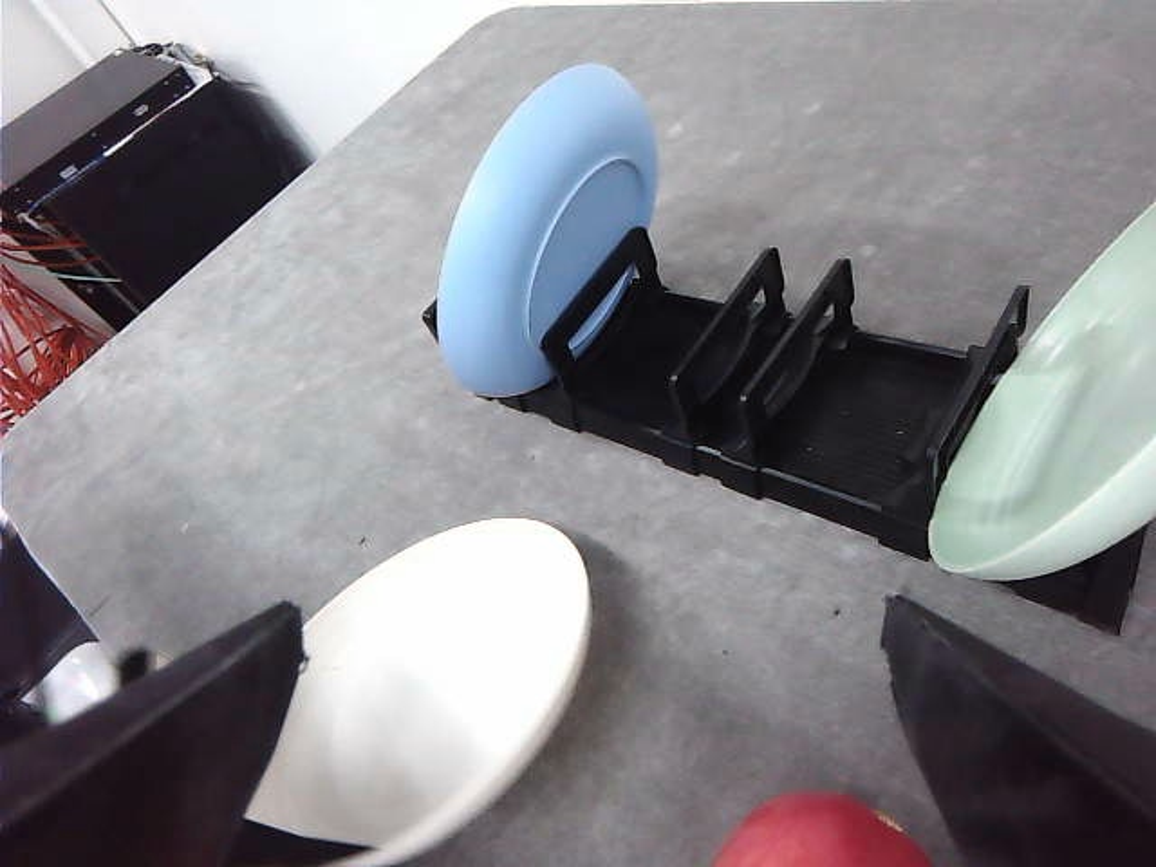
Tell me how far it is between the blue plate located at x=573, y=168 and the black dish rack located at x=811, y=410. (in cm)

18.6 cm.

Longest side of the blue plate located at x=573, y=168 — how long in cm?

18.4 cm.

